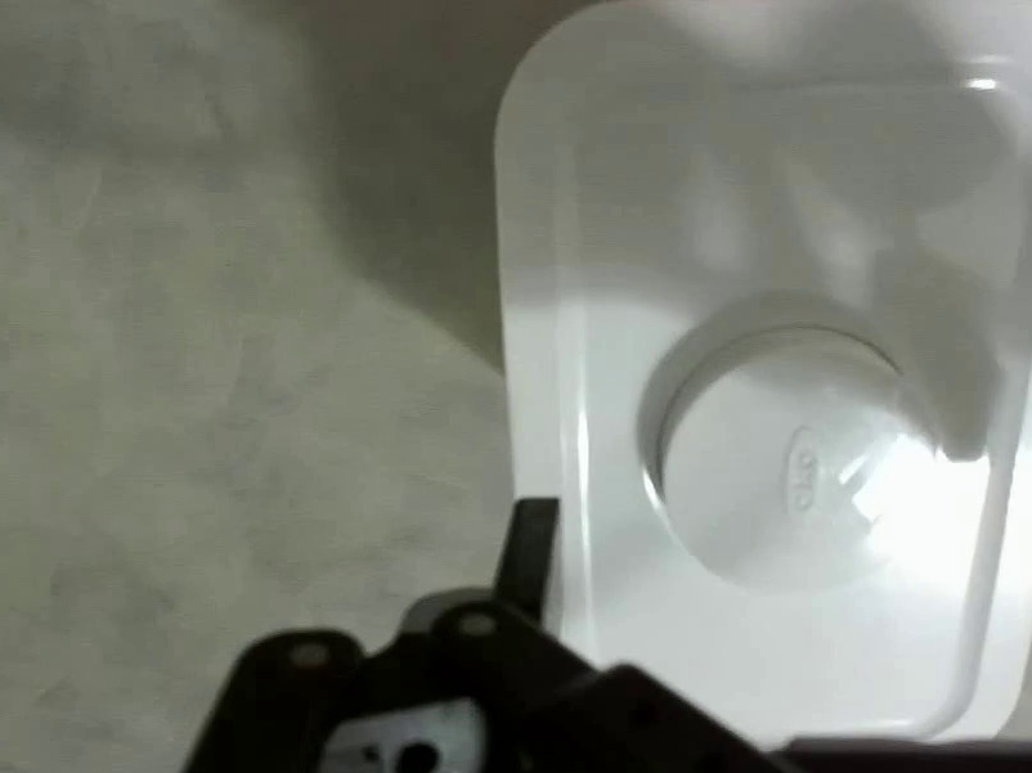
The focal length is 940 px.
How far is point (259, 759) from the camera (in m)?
0.09
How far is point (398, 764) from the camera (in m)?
0.11
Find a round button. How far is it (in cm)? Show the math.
Position in the image: (793, 417)
Endpoints: (736, 583), (842, 334)
Size in the image = √((842 - 736)² + (583 - 334)²) = 271 px
Physical size ≈ 5.3 cm
Depth = focal length × physical size / size in the image = 940 × 5.3 / 271 = 18.4 cm
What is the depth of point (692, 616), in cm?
18.9
